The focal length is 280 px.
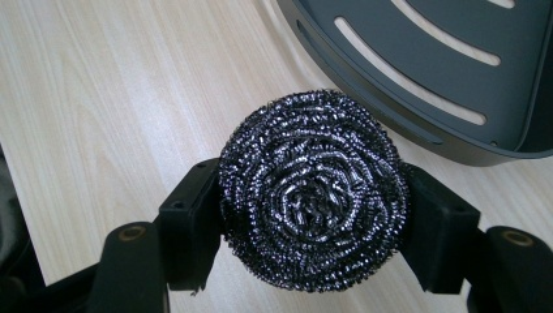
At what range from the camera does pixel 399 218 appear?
0.209 ft

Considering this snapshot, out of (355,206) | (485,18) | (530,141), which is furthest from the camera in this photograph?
(485,18)

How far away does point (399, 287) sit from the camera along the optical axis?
174 mm

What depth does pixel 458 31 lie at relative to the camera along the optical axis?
7.32 inches

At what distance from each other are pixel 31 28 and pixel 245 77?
0.587 ft

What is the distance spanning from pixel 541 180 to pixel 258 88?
0.186 metres

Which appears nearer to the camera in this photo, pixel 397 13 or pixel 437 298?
pixel 437 298

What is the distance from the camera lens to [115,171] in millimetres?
202

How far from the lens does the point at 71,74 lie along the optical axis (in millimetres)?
214

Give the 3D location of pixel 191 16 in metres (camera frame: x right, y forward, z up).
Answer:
(-0.063, 0.210, 0.104)

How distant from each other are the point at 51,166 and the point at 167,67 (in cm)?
11.3

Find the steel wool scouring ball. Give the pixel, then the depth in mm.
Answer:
(313, 196), 62 mm

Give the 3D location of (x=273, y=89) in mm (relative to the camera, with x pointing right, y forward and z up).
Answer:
(-2, 196, 46)

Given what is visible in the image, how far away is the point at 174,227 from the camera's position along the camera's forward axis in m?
0.065

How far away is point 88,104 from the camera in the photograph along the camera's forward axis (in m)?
0.210

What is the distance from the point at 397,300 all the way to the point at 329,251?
14.4 centimetres

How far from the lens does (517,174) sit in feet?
0.569

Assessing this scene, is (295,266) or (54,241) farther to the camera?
(54,241)
